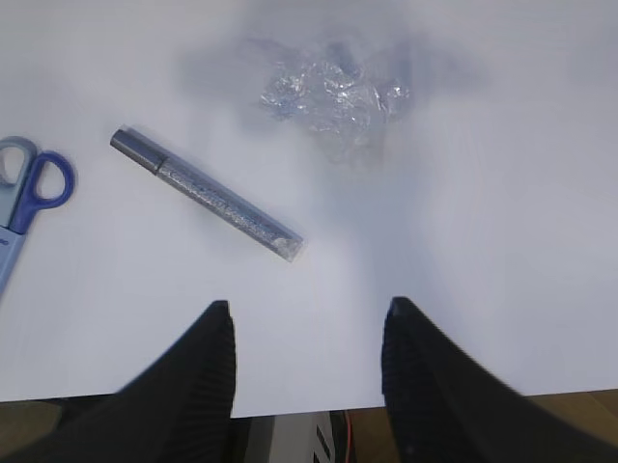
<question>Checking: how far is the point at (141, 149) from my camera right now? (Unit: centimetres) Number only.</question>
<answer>28.5</answer>
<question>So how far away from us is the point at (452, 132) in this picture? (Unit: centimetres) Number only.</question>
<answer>29.0</answer>
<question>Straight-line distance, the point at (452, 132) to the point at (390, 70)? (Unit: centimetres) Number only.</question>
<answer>5.3</answer>
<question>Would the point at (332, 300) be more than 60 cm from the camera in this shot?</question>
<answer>No.</answer>
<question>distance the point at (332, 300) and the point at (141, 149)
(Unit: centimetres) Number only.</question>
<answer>15.2</answer>
